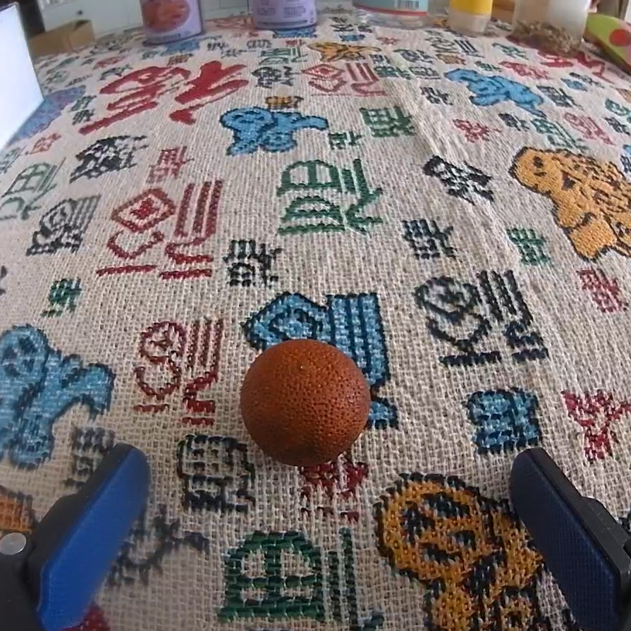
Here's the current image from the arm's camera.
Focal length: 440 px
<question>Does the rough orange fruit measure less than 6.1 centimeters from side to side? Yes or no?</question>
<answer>Yes</answer>
